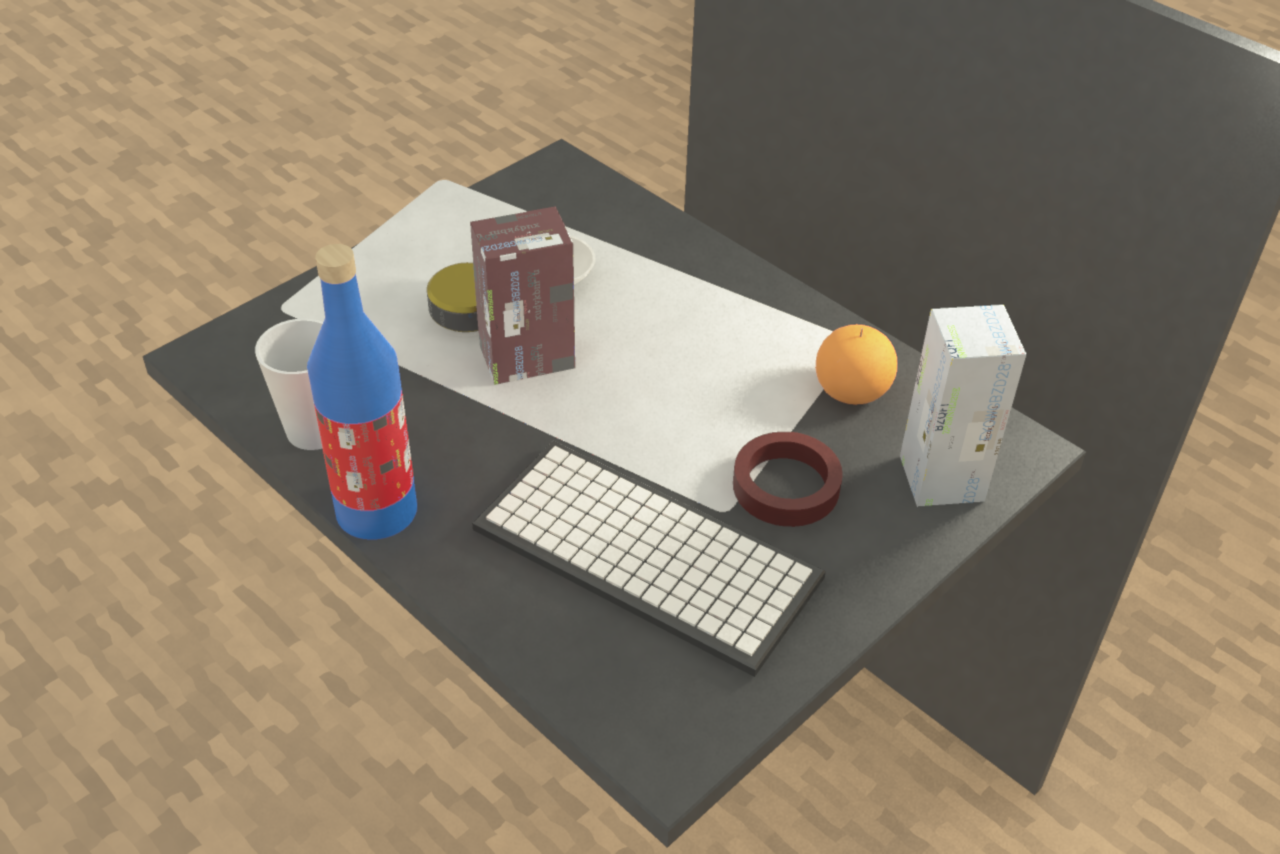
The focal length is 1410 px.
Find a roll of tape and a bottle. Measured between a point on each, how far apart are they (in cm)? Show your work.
Roll of tape: at (785, 507), depth ≈ 131.6 cm
Bottle: at (359, 408), depth ≈ 119.4 cm
Offset across the image ≈ 38.3 cm
Depth offset = 131.6 − 119.4 = 12.2 cm
Total distance = √(offset across the image² + depth offset²) = √(38.3² + 12.2²) = 40.2 cm
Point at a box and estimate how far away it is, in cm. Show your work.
Position in the image: (524, 294)
Edge pixels: (519, 213), (532, 376)
Size in the image = √((532 − 519)² + (376 − 213)²) = 164 px
Real size ≈ 17.3 cm
Depth = focal length × real size / size in the image = 1410 × 17.3 / 164 = 148.7 cm
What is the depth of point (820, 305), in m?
1.565
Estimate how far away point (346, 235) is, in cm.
316.7
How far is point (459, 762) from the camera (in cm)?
221.1
